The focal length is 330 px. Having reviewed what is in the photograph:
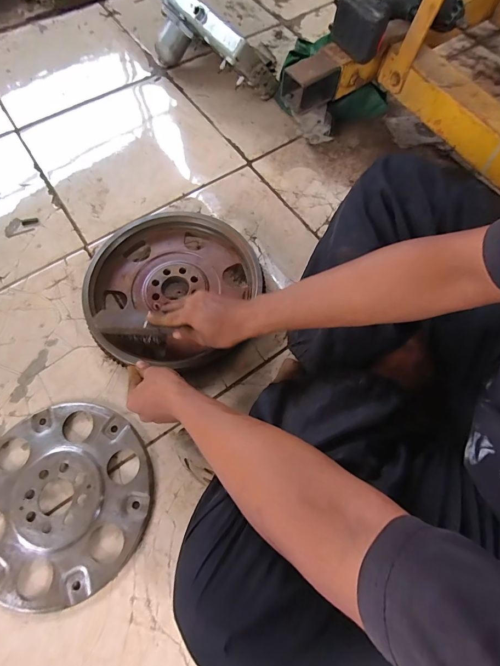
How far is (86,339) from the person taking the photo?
59.4 centimetres

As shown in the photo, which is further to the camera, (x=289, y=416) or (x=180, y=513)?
(x=180, y=513)

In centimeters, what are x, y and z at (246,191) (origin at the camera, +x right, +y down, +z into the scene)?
(-0.8, -31.8, 72.9)

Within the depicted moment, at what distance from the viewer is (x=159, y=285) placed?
0.611 m

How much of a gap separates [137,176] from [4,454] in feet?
1.915

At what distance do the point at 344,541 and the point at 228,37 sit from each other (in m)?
0.895

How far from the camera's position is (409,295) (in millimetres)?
363

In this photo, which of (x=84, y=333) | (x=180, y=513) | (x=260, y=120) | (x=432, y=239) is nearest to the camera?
(x=432, y=239)

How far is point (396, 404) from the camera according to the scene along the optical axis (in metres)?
0.418

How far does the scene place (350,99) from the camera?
768mm

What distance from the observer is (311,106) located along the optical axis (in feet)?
2.235

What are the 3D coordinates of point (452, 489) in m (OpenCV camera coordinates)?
(0.234, 0.180, 0.400)

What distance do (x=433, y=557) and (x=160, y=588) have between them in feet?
1.383

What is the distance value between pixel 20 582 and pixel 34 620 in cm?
4.8

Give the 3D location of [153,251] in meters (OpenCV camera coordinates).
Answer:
(-0.188, -0.160, 0.637)

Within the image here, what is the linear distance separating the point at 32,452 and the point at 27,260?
365mm

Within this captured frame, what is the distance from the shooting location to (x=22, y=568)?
0.470 m

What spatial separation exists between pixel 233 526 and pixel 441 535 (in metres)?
0.169

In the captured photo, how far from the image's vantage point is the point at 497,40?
0.935 meters

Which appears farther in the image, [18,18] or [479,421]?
[18,18]

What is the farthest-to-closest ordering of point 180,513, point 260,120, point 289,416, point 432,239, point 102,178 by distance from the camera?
1. point 260,120
2. point 102,178
3. point 180,513
4. point 289,416
5. point 432,239

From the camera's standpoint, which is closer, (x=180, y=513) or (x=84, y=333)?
(x=180, y=513)

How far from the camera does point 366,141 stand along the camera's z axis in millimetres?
786
